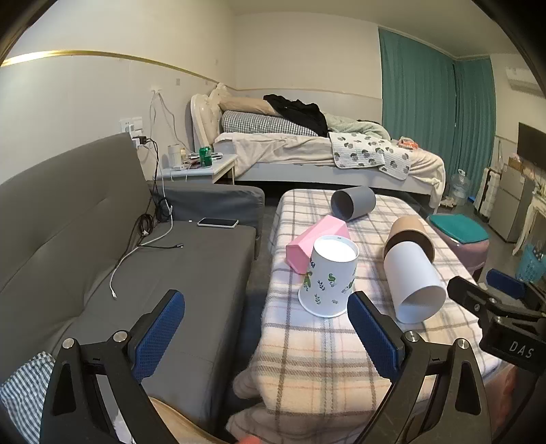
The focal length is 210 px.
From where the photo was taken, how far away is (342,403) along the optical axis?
0.140 metres

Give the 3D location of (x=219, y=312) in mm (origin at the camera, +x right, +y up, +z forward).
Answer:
(-114, -194, 489)

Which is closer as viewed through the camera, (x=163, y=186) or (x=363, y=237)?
(x=363, y=237)

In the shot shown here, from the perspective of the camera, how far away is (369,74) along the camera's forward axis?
2058 millimetres

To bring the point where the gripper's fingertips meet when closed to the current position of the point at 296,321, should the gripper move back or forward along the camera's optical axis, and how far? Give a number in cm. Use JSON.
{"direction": "forward", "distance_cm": 10.2}

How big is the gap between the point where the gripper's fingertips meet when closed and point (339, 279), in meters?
0.115

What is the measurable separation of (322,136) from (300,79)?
1.543 meters

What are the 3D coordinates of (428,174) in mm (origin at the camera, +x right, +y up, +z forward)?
(1350, 495, 1299)

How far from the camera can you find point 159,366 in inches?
13.47

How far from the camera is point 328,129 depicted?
5.698 feet

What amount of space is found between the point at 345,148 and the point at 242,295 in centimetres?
128.8

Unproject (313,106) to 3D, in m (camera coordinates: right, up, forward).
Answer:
(0.420, 1.120, 1.561)

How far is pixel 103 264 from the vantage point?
0.551 metres

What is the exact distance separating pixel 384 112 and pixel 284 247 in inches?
123.92

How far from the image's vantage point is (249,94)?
2448 mm

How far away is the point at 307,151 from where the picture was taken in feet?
4.687

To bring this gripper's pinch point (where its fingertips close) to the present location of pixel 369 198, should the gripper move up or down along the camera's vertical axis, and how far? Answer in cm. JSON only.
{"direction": "up", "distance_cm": 11.8}

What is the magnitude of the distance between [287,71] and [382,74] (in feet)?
4.602

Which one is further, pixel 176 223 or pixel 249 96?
pixel 249 96

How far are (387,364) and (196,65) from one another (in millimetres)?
2000

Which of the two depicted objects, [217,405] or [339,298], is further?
[217,405]

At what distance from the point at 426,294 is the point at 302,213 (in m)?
0.332

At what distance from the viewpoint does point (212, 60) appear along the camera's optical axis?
151.7cm

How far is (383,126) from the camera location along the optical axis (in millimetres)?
2429

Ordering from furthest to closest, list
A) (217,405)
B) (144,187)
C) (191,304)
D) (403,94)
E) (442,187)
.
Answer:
1. (403,94)
2. (442,187)
3. (144,187)
4. (191,304)
5. (217,405)

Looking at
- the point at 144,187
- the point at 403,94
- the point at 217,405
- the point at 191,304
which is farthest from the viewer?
the point at 403,94

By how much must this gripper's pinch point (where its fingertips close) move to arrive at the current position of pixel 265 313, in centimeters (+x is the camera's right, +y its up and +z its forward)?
(0.1, -6.3, 11.8)
